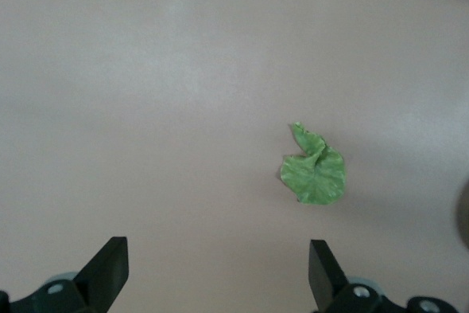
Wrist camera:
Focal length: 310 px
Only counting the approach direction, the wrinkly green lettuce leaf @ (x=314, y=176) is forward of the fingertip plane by 0.366m.
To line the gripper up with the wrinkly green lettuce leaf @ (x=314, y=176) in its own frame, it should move 0.140m to the right and 0.036m down.
